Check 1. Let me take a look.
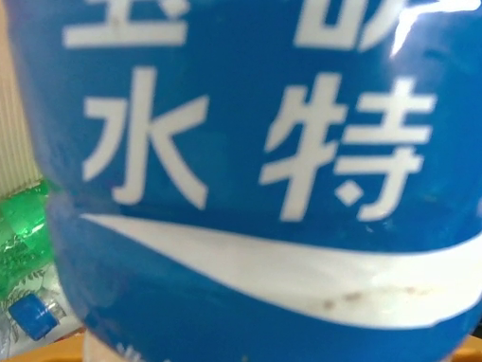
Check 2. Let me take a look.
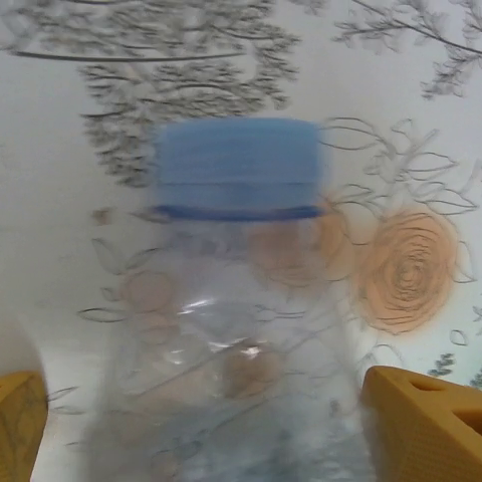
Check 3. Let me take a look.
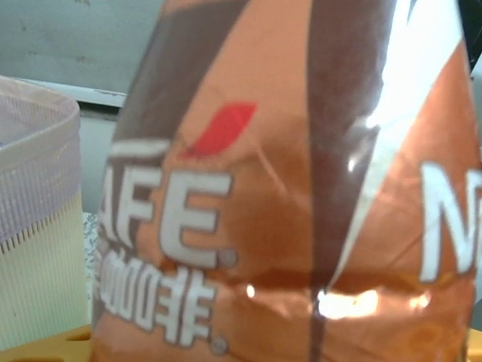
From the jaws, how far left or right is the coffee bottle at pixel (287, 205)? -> 0.3 cm right
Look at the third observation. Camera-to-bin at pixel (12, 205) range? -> about 32.3 cm
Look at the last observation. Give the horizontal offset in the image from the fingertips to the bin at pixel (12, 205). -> 21.6 cm left
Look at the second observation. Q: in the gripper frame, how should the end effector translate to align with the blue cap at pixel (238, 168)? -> 0.9 cm right, 4.6 cm up
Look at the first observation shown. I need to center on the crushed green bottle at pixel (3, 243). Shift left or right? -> left
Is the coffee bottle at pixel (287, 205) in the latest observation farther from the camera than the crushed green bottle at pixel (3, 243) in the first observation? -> no
